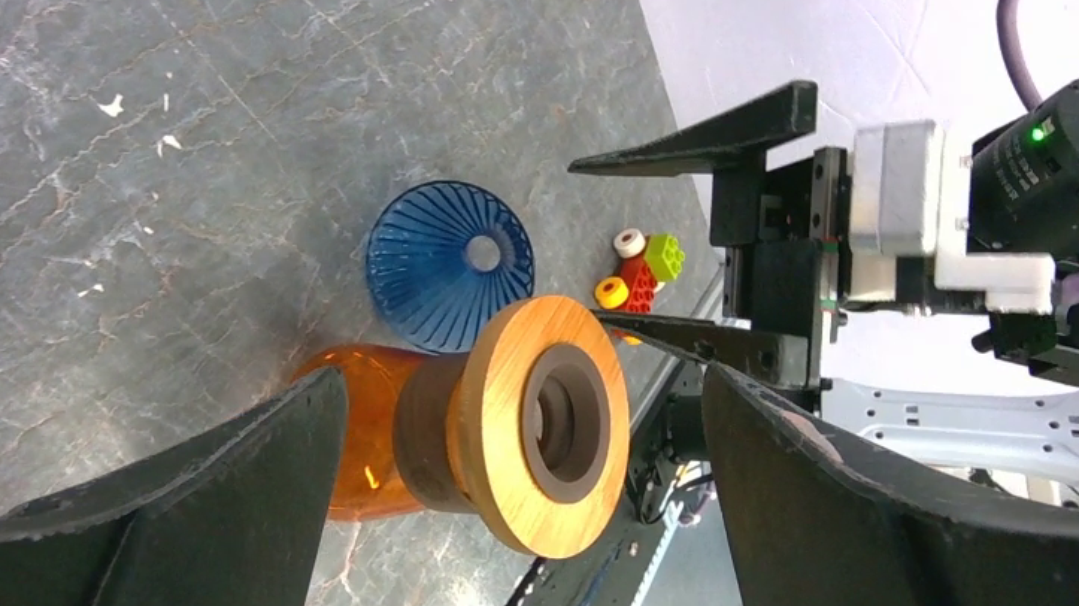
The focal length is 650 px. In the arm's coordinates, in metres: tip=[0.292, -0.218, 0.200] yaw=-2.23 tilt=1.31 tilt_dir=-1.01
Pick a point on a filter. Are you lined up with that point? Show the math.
Filter: pixel (451, 248)
Spot straight below the gripper: (161, 420)
Error right in the picture ≈ 0.161 m
Error up in the picture ≈ 0.117 m
Picture right, in the arm's axes = (cos(yaw), sin(yaw)) = (cos(-2.23), sin(-2.23)) = (-0.612, -0.790)
Picture up, in the arm's axes = (-sin(yaw), cos(yaw)) = (0.790, -0.612)
Move = error right × picture right + error up × picture up = 0.161 × (-0.612, -0.790) + 0.117 × (0.790, -0.612) = (-0.006, -0.199) m
Target = tip + move = (0.292, -0.218) + (-0.006, -0.199) = (0.286, -0.417) m
Distance to move = √((-0.006)² + (-0.199)²) = 0.199 m
Lined up (within 0.02 m)? 0.199 ≥ 0.02, so no
